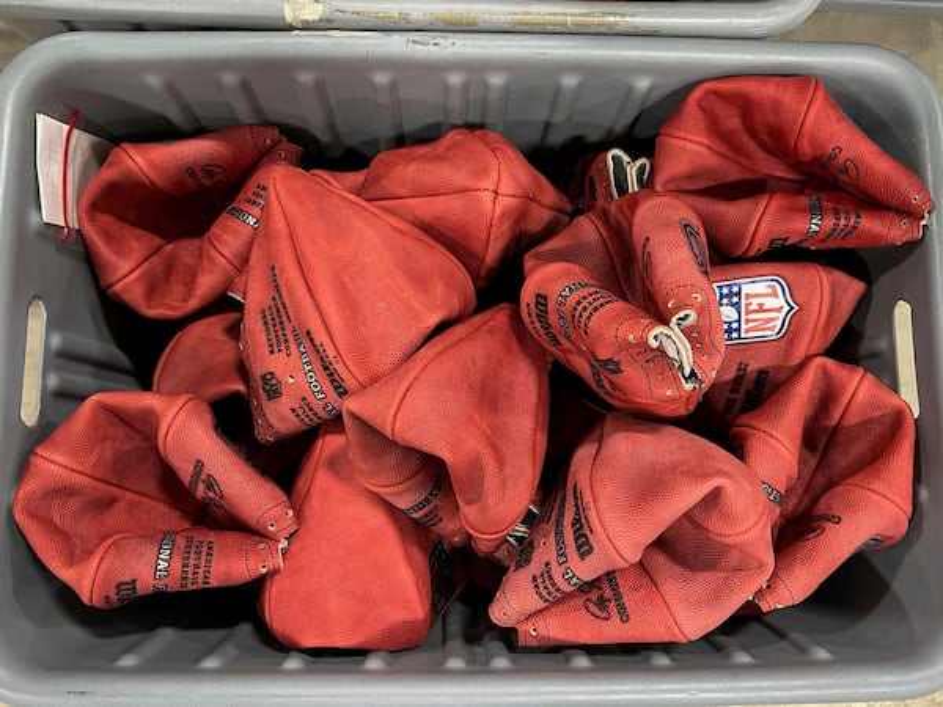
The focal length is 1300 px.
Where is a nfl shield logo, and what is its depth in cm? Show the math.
Location: (755, 308)
Endpoints: (720, 310), (797, 307)
Size in the image = √((797 - 720)² + (310 - 307)²) = 77 px
Actual size ≈ 6.0 cm
Distance = focal length · actual size / size in the image = 1300 · 6.0 / 77 = 101.3 cm
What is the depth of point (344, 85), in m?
1.022
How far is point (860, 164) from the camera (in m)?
0.990
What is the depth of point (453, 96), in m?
1.035
